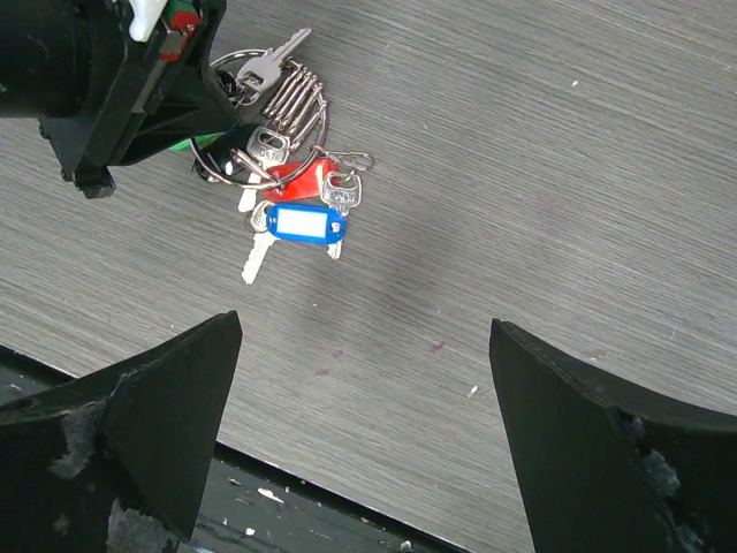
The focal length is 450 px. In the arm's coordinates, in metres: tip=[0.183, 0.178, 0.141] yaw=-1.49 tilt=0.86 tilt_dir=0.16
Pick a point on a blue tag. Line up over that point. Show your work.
Blue tag: pixel (290, 221)
Spot straight below the gripper: (384, 301)
Error right in the image ≈ -0.056 m
Error up in the image ≈ 0.048 m
Image right, in the arm's axes = (cos(yaw), sin(yaw)) = (cos(-1.49), sin(-1.49)) = (0.081, -0.997)
Image up, in the arm's axes = (-sin(yaw), cos(yaw)) = (0.997, 0.081)
Move = error right × image right + error up × image up = -0.056 × (0.081, -0.997) + 0.048 × (0.997, 0.081) = (0.043, 0.060) m
Goal = tip + move = (0.183, 0.178) + (0.043, 0.060) = (0.226, 0.238) m
Distance to move = √(0.043² + 0.060²) = 0.074 m
Lined up before moving (within 0.02 m)? 0.074 ≥ 0.02, so no
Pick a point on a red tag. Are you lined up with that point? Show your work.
Red tag: pixel (305, 187)
Spot straight below the gripper: (384, 301)
Error right in the image ≈ -0.048 m
Error up in the image ≈ 0.069 m
Image right, in the arm's axes = (cos(yaw), sin(yaw)) = (cos(-1.49), sin(-1.49)) = (0.081, -0.997)
Image up, in the arm's axes = (-sin(yaw), cos(yaw)) = (0.997, 0.081)
Move = error right × image right + error up × image up = -0.048 × (0.081, -0.997) + 0.069 × (0.997, 0.081) = (0.065, 0.053) m
Goal = tip + move = (0.183, 0.178) + (0.065, 0.053) = (0.248, 0.231) m
Distance to move = √(0.065² + 0.053²) = 0.084 m
Lined up (within 0.02 m)? 0.084 ≥ 0.02, so no
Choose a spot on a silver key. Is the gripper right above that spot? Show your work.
Silver key: pixel (265, 239)
Spot straight below the gripper: (384, 301)
Error right in the image ≈ -0.073 m
Error up in the image ≈ 0.038 m
Image right, in the arm's axes = (cos(yaw), sin(yaw)) = (cos(-1.49), sin(-1.49)) = (0.081, -0.997)
Image up, in the arm's axes = (-sin(yaw), cos(yaw)) = (0.997, 0.081)
Move = error right × image right + error up × image up = -0.073 × (0.081, -0.997) + 0.038 × (0.997, 0.081) = (0.032, 0.076) m
Goal = tip + move = (0.183, 0.178) + (0.032, 0.076) = (0.215, 0.254) m
Distance to move = √(0.032² + 0.076²) = 0.082 m
Lined up (within 0.02 m)? 0.082 ≥ 0.02, so no
